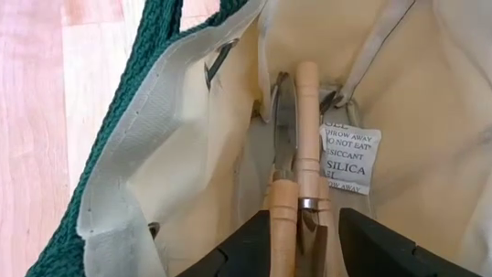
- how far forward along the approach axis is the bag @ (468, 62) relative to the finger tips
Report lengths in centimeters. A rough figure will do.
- Approx. 4 centimeters.
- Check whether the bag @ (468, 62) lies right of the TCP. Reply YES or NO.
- YES
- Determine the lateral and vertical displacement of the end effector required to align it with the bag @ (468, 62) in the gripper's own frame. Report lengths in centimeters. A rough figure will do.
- 8 centimeters to the right, 5 centimeters up.
